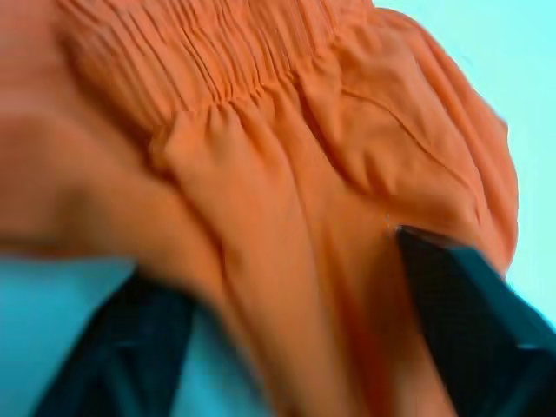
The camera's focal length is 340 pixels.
Operator: I wonder if the spot at <283, 215> is further away from the camera than the spot at <466, 137>.
A) No
B) Yes
Robot: A
Operator: What's the distance to the spot at <489, 215> from the camera position?
A) 1 centimetre
B) 2 centimetres
C) 5 centimetres
D) 11 centimetres
Robot: D
Operator: Please tell me the depth of the spot at <322, 129> as seen from the camera.
A) 5 centimetres
B) 10 centimetres
Robot: B
Operator: Would you say the spot at <451, 265> or the spot at <474, 219> is farther from the camera?
A) the spot at <451, 265>
B) the spot at <474, 219>
Robot: B
Operator: In three-dimensional space, how far apart are the spot at <402, 224> and the spot at <283, 215>? Round it.
Robot: 4 centimetres
Operator: Find the depth of the spot at <402, 224>.
A) 17 centimetres
B) 6 centimetres
C) 4 centimetres
D) 10 centimetres
Robot: D
